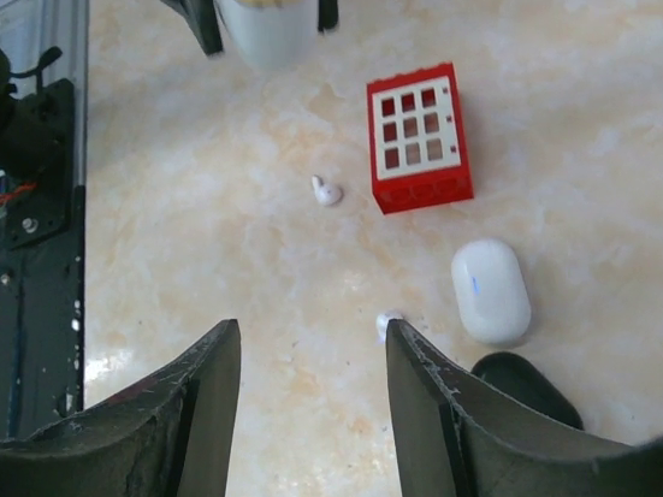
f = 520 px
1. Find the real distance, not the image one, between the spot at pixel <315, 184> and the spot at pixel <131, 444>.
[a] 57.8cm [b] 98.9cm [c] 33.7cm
[c]
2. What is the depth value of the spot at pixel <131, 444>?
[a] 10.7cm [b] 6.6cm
[b]
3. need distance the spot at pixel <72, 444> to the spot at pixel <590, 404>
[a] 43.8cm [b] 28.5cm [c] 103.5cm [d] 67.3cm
[b]
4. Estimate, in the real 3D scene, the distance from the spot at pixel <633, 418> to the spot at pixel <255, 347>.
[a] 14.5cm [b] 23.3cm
[b]
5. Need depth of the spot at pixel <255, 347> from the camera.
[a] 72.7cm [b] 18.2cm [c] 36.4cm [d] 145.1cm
[c]
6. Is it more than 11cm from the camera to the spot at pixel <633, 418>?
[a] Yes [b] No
[a]
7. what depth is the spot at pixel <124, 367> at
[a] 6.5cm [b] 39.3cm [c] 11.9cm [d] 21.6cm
[b]
